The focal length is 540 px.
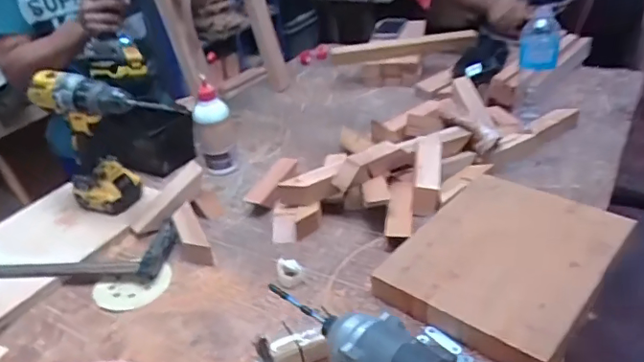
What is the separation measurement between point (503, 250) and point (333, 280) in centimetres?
25.8

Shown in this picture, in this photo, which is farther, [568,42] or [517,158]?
[568,42]

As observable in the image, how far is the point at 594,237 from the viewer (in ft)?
2.60

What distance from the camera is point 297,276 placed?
835mm

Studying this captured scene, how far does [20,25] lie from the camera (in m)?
1.29

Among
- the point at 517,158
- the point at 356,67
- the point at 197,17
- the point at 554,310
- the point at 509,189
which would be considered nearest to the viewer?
the point at 554,310

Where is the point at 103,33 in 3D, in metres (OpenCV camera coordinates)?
(-0.517, -0.349, 1.273)

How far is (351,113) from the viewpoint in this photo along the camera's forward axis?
4.881 ft

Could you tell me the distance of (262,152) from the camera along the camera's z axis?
3.971 feet

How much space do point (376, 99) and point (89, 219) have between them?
0.76m

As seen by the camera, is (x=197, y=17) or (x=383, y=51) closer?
(x=383, y=51)

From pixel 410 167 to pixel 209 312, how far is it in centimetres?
44.1

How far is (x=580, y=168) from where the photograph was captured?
3.370 feet

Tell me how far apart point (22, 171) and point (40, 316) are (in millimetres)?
1426

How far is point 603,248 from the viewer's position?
765 mm

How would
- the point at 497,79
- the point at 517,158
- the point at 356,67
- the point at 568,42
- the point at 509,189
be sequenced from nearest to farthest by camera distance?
the point at 509,189 < the point at 517,158 < the point at 497,79 < the point at 568,42 < the point at 356,67

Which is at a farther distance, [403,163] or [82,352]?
[403,163]

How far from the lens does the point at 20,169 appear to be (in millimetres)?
2034

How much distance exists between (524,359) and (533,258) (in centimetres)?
16.7

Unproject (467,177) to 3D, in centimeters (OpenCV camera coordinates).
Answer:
(26.1, -0.6, 96.5)

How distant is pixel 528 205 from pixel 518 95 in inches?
17.56

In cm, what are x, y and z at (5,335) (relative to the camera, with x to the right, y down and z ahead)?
(-47.2, 23.1, 80.0)

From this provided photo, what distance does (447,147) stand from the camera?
101.8 cm
